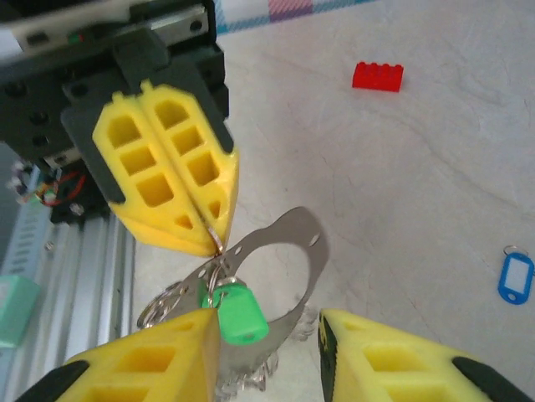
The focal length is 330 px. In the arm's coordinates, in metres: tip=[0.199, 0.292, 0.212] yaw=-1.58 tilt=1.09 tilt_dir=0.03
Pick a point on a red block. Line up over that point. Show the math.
Red block: pixel (385, 77)
Going straight down, the gripper lands at: (287, 398)
Gap right in the picture ≈ 0.150 m
Gap up in the picture ≈ 0.366 m
Picture right, in the arm's axes = (cos(yaw), sin(yaw)) = (cos(-1.58), sin(-1.58)) = (-0.009, -1.000)
Picture up, in the arm's axes = (-sin(yaw), cos(yaw)) = (1.000, -0.009)
Move = gap right × picture right + gap up × picture up = 0.150 × (-0.009, -1.000) + 0.366 × (1.000, -0.009) = (0.365, -0.153) m
New position = tip + move = (0.199, 0.292) + (0.365, -0.153) = (0.564, 0.139) m
Length of the move = √(0.365² + (-0.153)²) = 0.396 m
Lined up before the move (within 0.02 m)? 0.396 ≥ 0.02, so no
